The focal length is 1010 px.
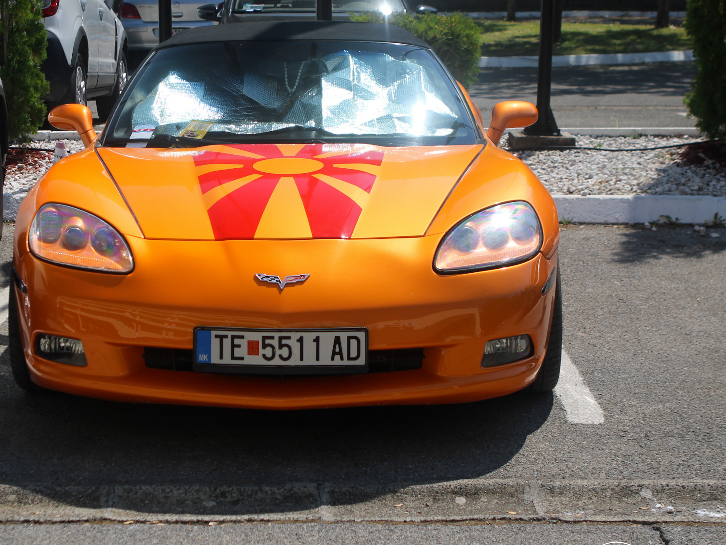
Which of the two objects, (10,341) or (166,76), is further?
(166,76)

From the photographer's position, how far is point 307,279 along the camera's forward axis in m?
3.09

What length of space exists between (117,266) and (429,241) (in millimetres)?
994

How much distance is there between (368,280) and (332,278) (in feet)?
0.36

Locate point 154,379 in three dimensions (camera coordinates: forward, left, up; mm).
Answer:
(3173, 657, -338)

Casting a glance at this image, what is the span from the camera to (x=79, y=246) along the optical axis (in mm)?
3245

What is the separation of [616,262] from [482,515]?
3243 millimetres

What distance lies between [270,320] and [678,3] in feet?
110

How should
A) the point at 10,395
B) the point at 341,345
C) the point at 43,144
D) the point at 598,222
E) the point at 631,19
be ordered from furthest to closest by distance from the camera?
the point at 631,19 → the point at 43,144 → the point at 598,222 → the point at 10,395 → the point at 341,345

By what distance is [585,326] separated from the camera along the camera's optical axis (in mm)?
4796

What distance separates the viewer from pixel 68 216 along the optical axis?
3345 millimetres

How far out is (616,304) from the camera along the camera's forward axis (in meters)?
5.13

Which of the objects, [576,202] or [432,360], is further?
[576,202]

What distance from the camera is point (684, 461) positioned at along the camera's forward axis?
3319 millimetres

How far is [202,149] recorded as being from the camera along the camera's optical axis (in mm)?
3915

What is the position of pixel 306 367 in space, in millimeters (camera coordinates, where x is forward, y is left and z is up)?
(3087, 173, -288)

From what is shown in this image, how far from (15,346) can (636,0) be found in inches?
1276

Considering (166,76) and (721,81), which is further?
(721,81)

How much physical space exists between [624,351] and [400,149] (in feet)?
4.43

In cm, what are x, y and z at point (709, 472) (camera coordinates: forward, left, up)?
(324, -107, -62)

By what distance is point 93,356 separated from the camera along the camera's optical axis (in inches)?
125

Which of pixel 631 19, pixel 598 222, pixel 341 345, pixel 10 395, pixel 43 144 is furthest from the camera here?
pixel 631 19

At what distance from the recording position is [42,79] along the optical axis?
760 centimetres
